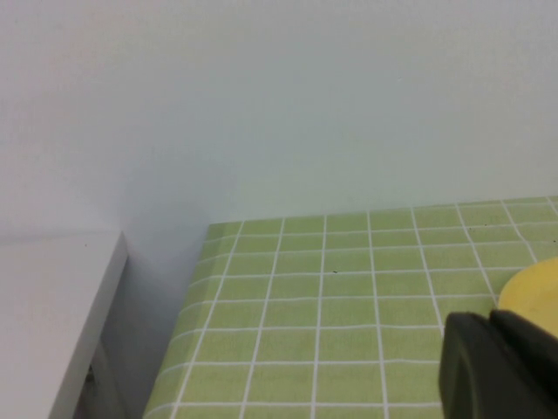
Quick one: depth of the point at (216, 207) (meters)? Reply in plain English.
The distance between the lens and the point at (216, 207) is 0.627 metres.
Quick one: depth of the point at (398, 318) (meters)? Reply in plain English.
The distance between the lens and the point at (398, 318) is 0.452 metres.
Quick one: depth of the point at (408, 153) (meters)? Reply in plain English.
The distance between the lens and the point at (408, 153) is 0.579 metres.
